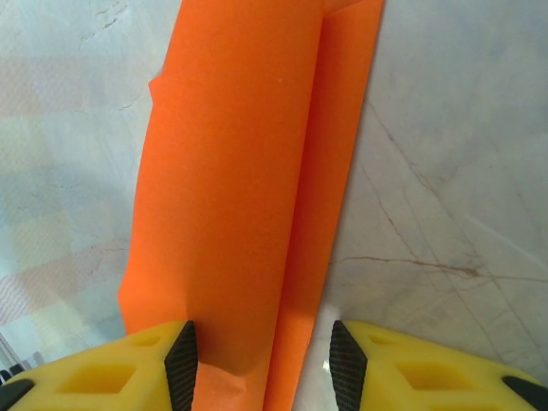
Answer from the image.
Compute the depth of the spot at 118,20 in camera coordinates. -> 11.6 cm
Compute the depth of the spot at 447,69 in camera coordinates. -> 6.2 cm
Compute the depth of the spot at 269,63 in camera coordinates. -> 6.9 cm
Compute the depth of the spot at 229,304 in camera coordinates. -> 8.5 cm
